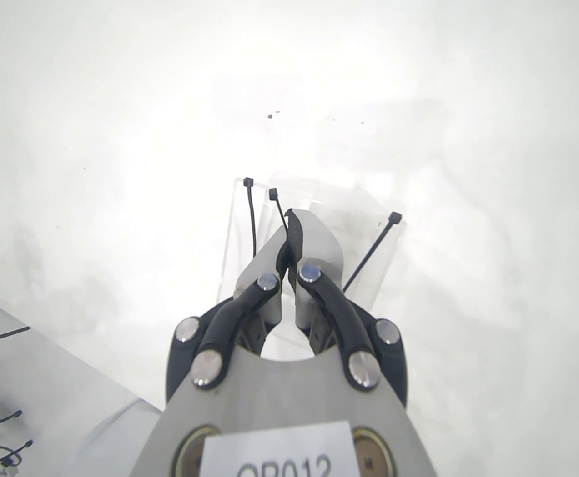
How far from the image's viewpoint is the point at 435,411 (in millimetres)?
165

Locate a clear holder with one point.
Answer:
(235, 252)

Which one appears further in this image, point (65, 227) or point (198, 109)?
point (65, 227)

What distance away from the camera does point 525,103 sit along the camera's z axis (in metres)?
0.086

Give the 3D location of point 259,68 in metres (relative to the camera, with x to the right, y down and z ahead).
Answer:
(-0.019, -0.109, 0.123)

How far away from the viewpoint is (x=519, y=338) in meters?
0.127

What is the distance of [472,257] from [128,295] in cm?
32.1

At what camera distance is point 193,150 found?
0.159 m

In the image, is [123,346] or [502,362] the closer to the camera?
[502,362]

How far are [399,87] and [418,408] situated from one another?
0.235m

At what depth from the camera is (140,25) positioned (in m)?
0.141

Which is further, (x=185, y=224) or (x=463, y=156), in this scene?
(x=185, y=224)

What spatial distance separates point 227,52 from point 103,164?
158mm

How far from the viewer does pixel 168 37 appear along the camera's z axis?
0.449ft

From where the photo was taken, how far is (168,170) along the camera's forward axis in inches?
6.81

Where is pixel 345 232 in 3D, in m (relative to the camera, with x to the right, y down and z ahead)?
(0.039, -0.005, 0.137)

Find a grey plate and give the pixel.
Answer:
(53, 361)

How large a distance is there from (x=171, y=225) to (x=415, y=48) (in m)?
0.215

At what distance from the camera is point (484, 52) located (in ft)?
0.276
